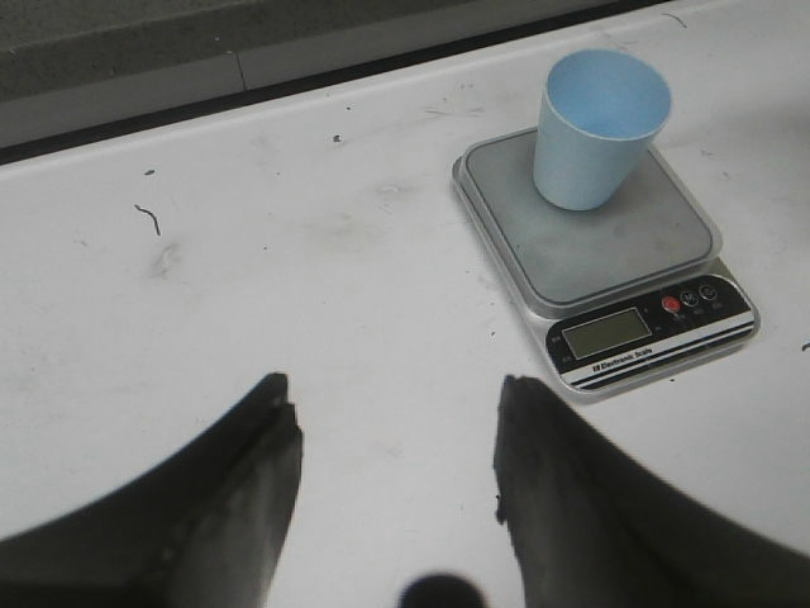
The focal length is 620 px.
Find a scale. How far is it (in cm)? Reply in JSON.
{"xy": [625, 294], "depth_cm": 40.5}
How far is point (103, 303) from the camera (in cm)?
42.1
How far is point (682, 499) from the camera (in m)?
0.079
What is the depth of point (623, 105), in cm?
39.6
